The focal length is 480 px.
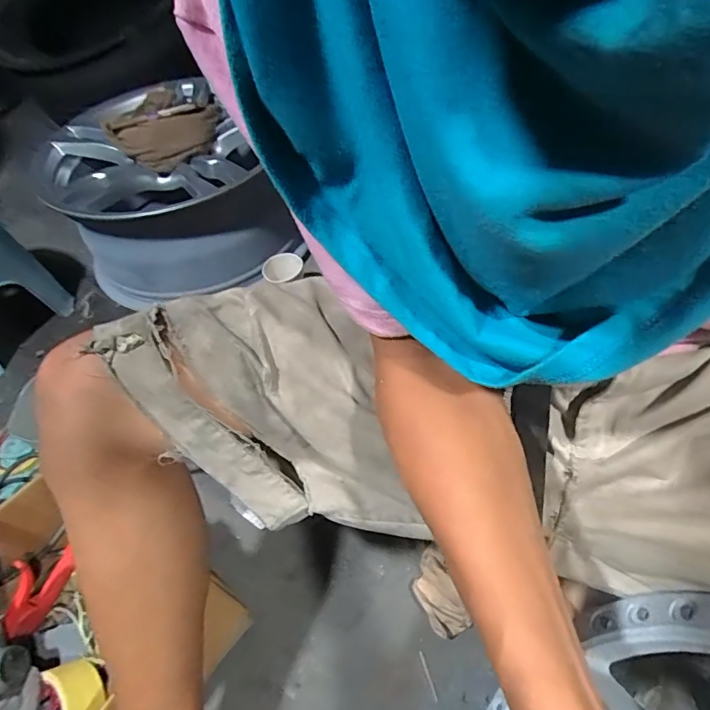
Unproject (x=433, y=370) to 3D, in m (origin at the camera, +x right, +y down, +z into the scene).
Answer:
(0.050, 0.010, 0.304)

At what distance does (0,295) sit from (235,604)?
2.217 ft

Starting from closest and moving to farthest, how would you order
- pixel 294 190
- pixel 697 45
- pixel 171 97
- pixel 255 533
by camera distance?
pixel 697 45 < pixel 294 190 < pixel 255 533 < pixel 171 97

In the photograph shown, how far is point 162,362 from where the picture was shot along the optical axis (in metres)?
0.35

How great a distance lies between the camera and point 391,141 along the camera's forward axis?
0.648 feet

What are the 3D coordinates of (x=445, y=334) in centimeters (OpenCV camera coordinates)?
(5.0, -1.2, 26.6)

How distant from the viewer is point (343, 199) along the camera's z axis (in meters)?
0.24

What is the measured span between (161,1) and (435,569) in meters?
1.66

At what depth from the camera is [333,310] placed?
1.300 feet

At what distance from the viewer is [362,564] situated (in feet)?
2.02

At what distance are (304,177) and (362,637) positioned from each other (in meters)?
0.54

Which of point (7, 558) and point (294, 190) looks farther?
point (7, 558)

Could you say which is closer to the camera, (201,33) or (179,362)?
(201,33)

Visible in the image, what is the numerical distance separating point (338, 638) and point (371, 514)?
0.26m

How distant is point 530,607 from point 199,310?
0.31 m

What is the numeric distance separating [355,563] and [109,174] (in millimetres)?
764

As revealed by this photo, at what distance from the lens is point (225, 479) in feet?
1.29

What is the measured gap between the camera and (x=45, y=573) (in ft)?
2.07

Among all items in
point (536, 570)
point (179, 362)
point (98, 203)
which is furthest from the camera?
point (98, 203)

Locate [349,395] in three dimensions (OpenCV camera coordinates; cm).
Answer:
(-0.5, 3.2, 37.2)

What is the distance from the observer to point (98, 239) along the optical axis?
89.3 centimetres

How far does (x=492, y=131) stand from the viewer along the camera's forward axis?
0.556 ft

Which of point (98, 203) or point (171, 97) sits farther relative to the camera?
point (171, 97)
